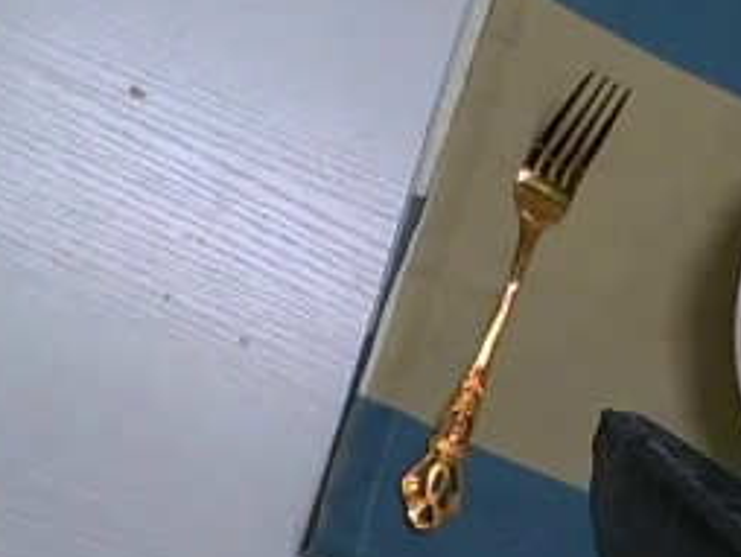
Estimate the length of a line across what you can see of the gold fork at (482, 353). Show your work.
True span ≈ 21.2 cm
Endpoints: (412, 525), (597, 74)
Apparent span = √((597 − 412)² + (525 − 74)²) = 487 px
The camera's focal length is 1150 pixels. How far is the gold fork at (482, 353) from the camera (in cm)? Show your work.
Distance from the camera = focal length × true span / apparent span = 1150 × 21.2 / 487 = 50.1 cm
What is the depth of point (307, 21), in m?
0.467
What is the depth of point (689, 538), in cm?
10.9
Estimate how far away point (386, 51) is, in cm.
47.5
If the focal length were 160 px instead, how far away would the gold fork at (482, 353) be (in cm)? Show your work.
Distance from the camera = focal length × true span / apparent span = 160 × 21.2 / 487 = 7.0 cm
